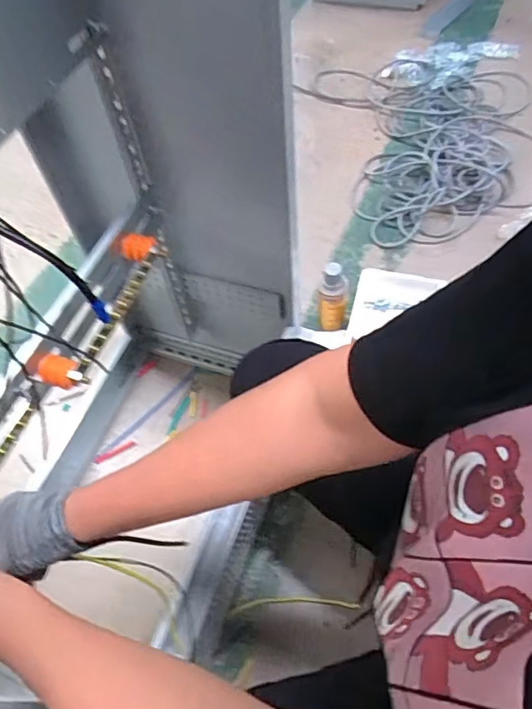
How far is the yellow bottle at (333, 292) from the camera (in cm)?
102.8
